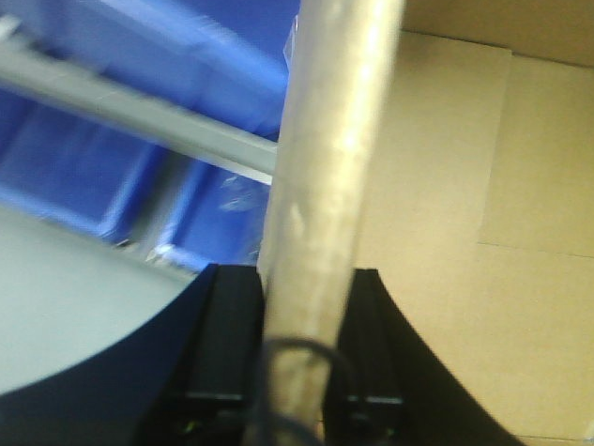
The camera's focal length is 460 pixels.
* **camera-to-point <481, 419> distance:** 2.6 inches
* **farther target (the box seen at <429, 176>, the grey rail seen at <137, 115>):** the grey rail
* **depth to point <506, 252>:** 12.9 inches
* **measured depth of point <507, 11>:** 11.2 inches
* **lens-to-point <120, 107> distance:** 20.1 inches
